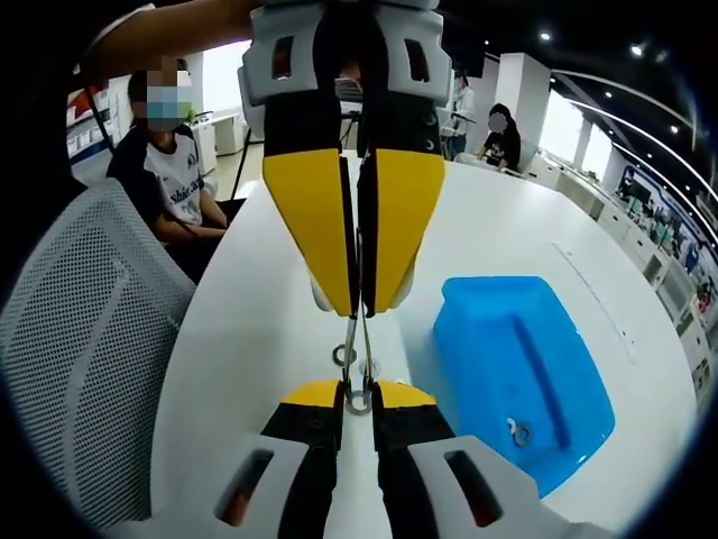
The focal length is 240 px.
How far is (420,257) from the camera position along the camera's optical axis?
0.272m

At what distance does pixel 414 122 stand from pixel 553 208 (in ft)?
2.473

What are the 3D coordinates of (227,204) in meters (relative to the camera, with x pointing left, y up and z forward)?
(0.488, 0.252, 0.738)

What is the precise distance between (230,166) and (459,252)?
138.73 inches

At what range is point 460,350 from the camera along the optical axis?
0.146 meters

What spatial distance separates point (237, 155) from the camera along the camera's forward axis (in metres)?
3.247

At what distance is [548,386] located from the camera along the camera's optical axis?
0.481 ft

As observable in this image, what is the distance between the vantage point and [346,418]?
13.8 cm

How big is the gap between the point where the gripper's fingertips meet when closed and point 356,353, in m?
0.052

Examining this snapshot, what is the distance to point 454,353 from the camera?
0.505 feet

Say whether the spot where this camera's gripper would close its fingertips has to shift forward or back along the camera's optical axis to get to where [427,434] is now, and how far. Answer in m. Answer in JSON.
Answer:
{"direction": "back", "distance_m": 0.064}

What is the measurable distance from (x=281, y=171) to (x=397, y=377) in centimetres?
15.7

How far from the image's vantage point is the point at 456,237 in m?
0.315

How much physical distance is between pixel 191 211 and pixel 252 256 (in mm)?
606

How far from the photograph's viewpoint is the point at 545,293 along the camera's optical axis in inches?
6.91

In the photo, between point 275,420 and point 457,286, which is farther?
point 457,286

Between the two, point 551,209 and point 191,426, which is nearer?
point 191,426

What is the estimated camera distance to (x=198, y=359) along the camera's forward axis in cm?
15.0

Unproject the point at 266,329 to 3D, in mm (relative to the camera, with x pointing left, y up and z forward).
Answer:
(79, -46, 184)

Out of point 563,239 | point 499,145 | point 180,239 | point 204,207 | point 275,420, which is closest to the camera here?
point 275,420

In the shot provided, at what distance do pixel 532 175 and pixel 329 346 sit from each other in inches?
144.63

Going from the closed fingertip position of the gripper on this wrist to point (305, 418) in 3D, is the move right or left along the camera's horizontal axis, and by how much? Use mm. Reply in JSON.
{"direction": "left", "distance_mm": 24}

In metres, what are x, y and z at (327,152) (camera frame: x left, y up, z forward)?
(0.009, 0.032, 0.056)

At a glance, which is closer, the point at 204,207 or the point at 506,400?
the point at 506,400

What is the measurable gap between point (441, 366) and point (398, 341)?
4.1 cm

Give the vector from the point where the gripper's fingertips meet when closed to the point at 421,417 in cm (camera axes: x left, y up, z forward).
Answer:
(-1.7, 1.1, -5.4)

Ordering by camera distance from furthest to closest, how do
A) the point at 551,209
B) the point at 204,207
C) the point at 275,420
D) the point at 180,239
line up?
the point at 204,207 > the point at 180,239 > the point at 551,209 > the point at 275,420
